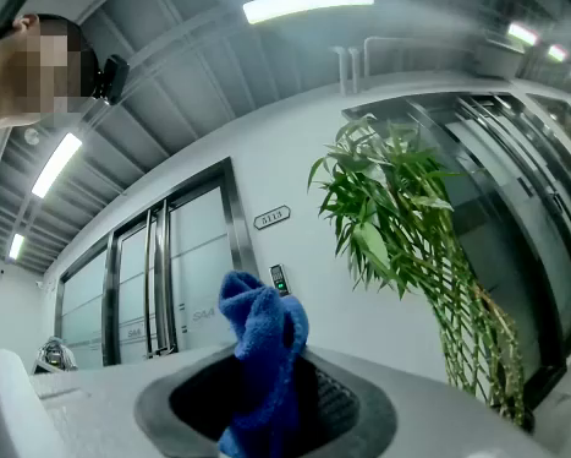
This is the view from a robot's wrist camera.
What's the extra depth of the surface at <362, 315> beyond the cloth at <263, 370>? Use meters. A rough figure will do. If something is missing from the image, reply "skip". ~0.8 meters.
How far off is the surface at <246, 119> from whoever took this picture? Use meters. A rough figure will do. ~2.0 meters.
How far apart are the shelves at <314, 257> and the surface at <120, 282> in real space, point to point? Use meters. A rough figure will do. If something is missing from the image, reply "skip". skip
